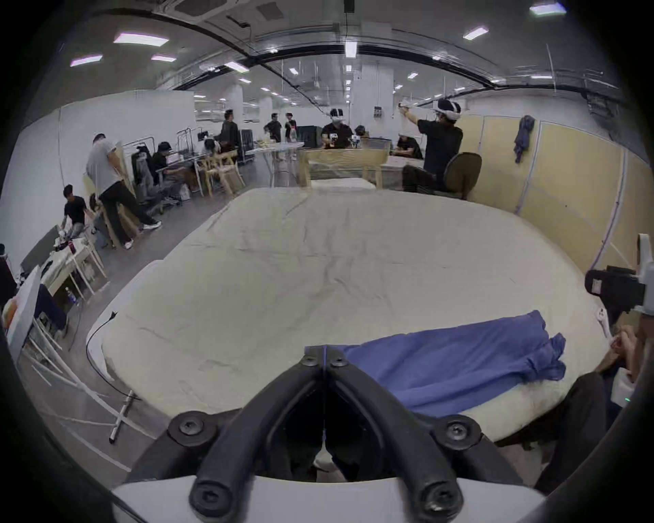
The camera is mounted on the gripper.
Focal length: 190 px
Looking through the camera, point (377, 114) is about 4821 mm away.
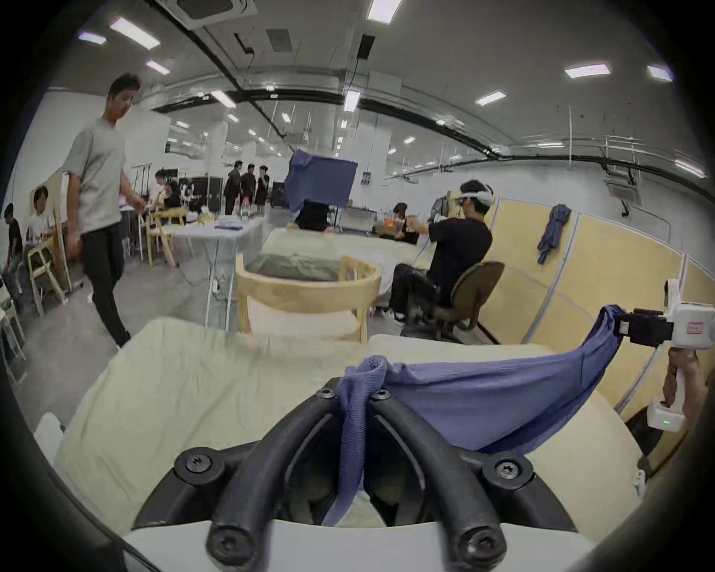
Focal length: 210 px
Looking through the camera, point (193, 282) is about 1757 mm away.
